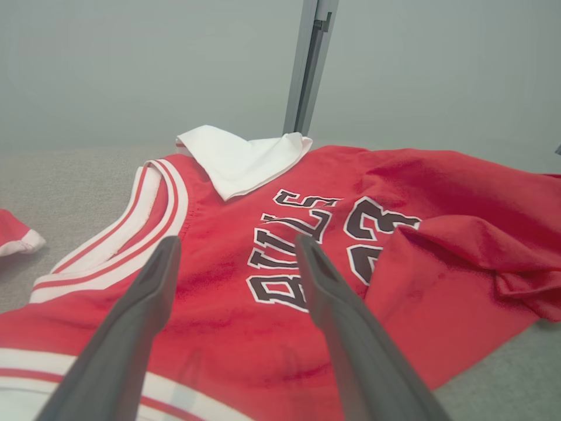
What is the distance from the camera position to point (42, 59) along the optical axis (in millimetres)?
443

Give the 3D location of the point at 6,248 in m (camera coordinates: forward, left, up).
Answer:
(0.149, 0.165, -0.023)

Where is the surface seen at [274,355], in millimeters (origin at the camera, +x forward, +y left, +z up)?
(142, 3, -73)

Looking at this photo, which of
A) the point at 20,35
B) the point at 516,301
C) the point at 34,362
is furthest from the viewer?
the point at 20,35

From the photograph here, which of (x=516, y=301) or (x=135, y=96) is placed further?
(x=135, y=96)

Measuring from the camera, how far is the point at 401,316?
17.1cm

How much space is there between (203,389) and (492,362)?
16.6 cm

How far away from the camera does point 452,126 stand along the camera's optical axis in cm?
85.4

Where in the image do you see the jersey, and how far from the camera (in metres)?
[220, 327], 0.150 metres

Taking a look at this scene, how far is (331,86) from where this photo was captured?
67.8cm

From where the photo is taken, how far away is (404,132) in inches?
32.15

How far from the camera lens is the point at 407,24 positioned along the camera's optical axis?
0.644 m

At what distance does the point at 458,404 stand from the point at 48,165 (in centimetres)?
38.7

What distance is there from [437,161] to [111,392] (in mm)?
269

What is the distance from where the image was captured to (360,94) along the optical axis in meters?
0.711

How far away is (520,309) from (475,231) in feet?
0.180

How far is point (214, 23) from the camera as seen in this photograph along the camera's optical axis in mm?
517

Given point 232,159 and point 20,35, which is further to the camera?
point 20,35
